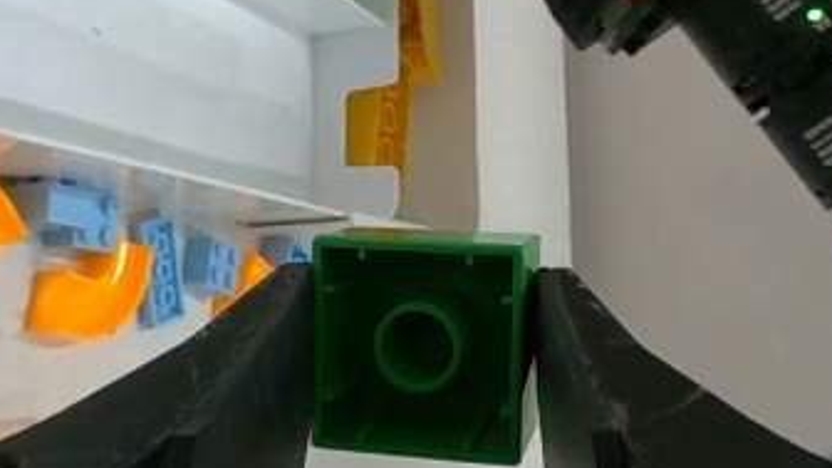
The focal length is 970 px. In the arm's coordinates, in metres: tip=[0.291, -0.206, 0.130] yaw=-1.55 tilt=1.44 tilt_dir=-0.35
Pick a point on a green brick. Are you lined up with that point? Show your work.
Green brick: pixel (419, 352)
Spot straight below the gripper: (439, 284)
Offset right in the picture ≈ 0.001 m
Offset up in the picture ≈ -0.010 m
Picture right, in the arm's axes = (cos(yaw), sin(yaw)) = (cos(-1.55), sin(-1.55)) = (0.021, -1.000)
Picture up, in the arm's axes = (-sin(yaw), cos(yaw)) = (1.000, 0.021)
Move = offset right * picture right + offset up * picture up = 0.001 * (0.021, -1.000) + (-0.010) * (1.000, 0.021) = (-0.010, -0.001) m
Goal = tip + move = (0.291, -0.206) + (-0.010, -0.001) = (0.281, -0.207) m
Length of the move = sqrt((-0.010)^2 + (-0.001)^2) = 0.010 m
Lined up (within 0.02 m)? 0.010 < 0.02, so yes
